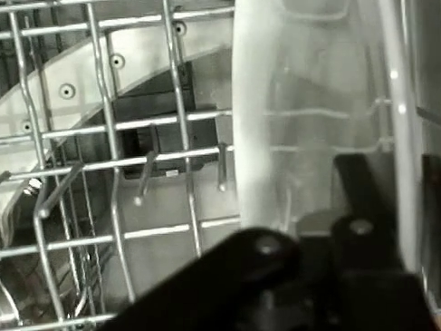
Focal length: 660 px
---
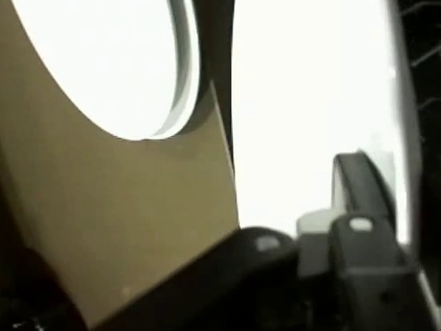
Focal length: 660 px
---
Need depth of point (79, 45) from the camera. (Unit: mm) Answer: 435
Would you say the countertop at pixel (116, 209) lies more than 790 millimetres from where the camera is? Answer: No.
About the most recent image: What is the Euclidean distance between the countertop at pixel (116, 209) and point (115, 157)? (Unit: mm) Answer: 75
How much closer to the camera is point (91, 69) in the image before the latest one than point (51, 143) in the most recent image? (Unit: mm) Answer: 279
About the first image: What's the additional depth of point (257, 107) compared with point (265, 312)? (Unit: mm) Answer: 138
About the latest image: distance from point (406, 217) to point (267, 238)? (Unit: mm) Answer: 32
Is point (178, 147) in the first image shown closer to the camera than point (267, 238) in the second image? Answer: No.
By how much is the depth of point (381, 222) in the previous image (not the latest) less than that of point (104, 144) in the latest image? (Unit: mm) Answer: 441
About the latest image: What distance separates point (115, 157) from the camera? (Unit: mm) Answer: 567
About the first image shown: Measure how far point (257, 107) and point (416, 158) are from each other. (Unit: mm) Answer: 127
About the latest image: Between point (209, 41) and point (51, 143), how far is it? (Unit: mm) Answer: 350
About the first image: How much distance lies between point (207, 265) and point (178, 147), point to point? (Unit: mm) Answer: 300
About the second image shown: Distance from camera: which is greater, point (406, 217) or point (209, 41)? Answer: point (209, 41)
